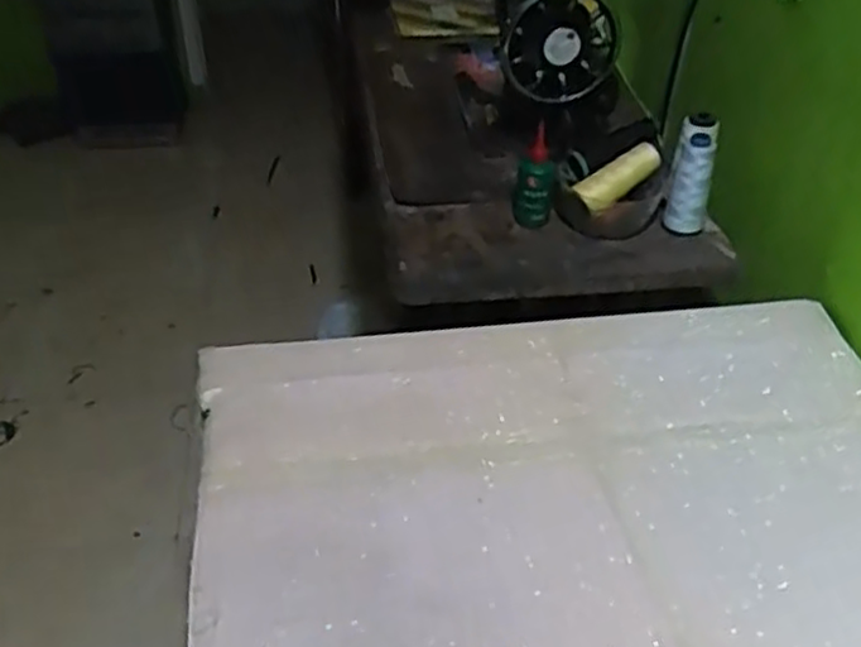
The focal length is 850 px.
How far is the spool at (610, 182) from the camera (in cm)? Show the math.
Edges: (582, 201), (659, 153)
Physical span ~ 10.3 cm
Apparent span = sqrt((659 - 582)**2 + (201 - 153)**2) = 91 px
Distance from the camera = focal length * physical span / apparent span = 850 * 10.3 / 91 = 96.2 cm
